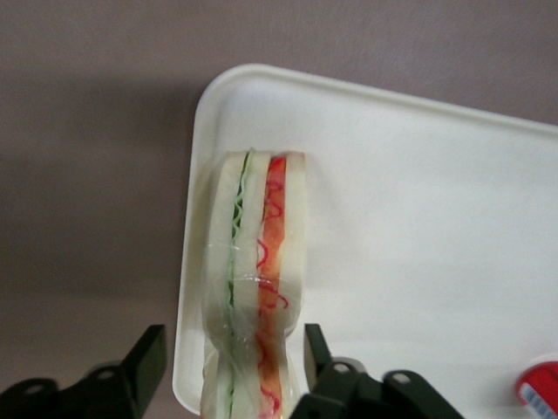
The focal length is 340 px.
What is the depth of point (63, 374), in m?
0.272
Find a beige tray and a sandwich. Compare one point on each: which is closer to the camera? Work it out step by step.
Beige tray: pixel (418, 219), depth ≈ 21.9 cm
Sandwich: pixel (257, 253), depth ≈ 15.7 cm
Depths: 15.7 < 21.9
Closer to the camera: sandwich
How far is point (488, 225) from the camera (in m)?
0.220
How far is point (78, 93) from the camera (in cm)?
19.4
